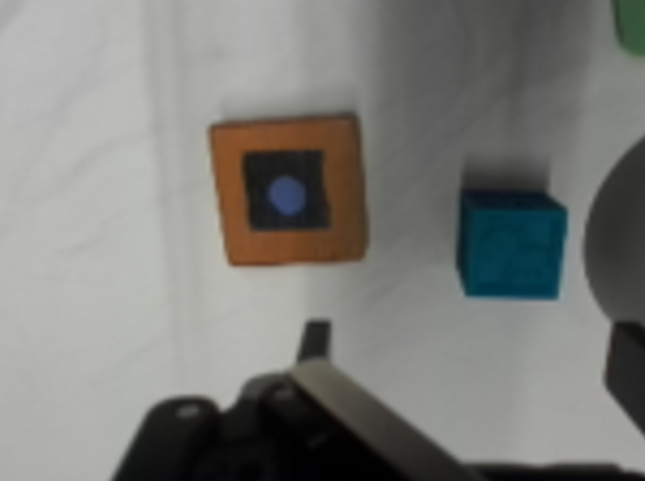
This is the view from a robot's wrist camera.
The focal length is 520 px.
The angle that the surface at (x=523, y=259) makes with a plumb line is 87 deg.
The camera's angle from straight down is 16 deg.
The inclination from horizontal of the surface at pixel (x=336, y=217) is 1 deg.
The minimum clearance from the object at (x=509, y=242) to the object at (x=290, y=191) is 56 mm.
